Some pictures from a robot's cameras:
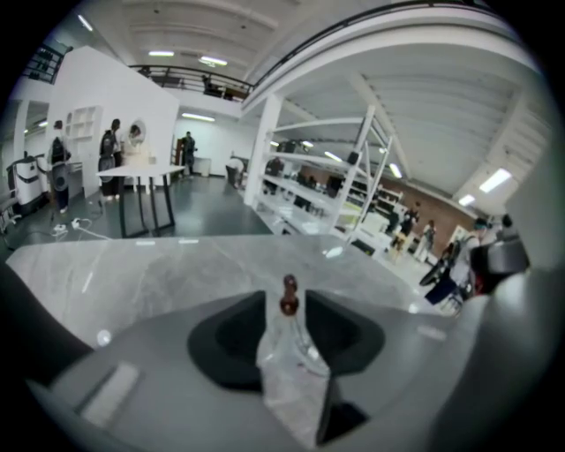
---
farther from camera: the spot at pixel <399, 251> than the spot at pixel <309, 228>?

Yes.

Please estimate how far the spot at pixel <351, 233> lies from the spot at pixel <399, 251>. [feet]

8.9 ft.

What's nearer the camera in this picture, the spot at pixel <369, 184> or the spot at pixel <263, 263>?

The spot at pixel <263, 263>.

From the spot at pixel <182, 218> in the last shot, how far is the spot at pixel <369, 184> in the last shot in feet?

7.8 ft.

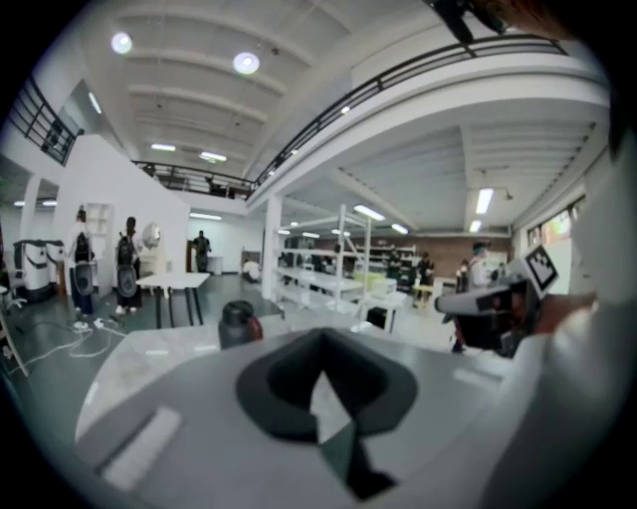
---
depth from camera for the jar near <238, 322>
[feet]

1.2 ft.

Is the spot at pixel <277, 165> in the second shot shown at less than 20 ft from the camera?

Yes.

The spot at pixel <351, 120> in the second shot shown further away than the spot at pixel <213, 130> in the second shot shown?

No.

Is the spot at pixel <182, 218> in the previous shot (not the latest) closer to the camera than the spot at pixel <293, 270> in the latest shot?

Yes.

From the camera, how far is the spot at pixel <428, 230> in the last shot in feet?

17.6 ft.

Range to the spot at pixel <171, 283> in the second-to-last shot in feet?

0.6 ft.

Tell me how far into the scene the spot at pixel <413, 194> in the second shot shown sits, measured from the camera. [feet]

9.5 ft.

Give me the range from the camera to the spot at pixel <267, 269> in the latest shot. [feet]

10.4 ft.

